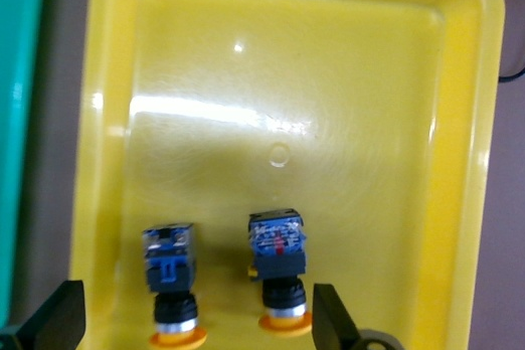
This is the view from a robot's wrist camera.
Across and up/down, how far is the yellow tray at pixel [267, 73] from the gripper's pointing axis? Move 4.0 cm right and 10.1 cm up.
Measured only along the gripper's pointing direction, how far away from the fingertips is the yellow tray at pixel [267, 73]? Around 12.3 cm to go.
